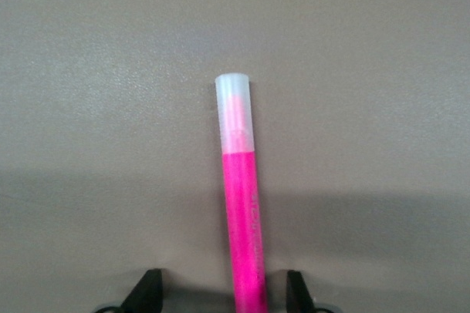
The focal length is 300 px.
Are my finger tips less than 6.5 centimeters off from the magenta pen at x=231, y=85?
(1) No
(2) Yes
(1)
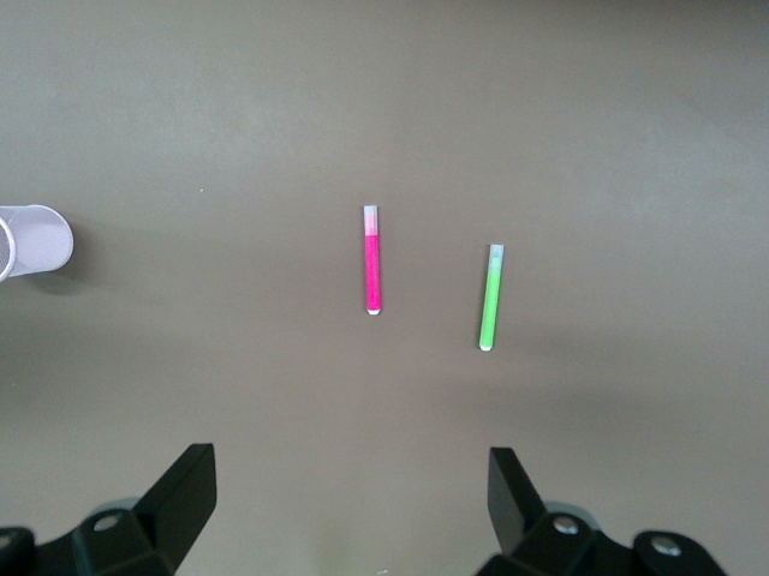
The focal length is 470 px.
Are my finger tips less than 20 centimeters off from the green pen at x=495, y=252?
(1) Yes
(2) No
(2)
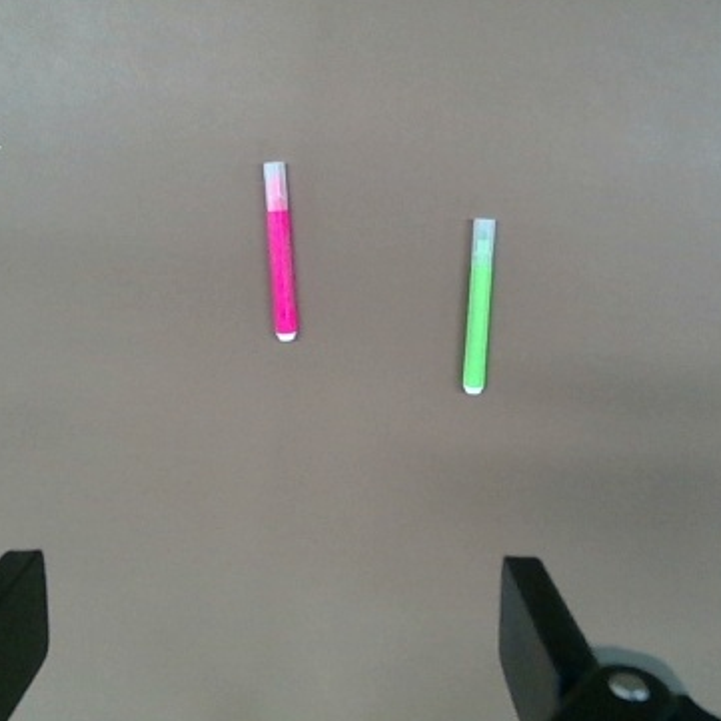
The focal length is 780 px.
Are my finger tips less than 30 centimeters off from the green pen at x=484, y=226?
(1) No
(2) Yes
(1)
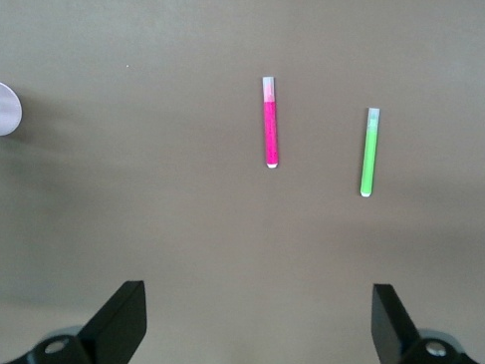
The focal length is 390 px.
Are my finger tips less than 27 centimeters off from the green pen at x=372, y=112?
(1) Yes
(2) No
(2)
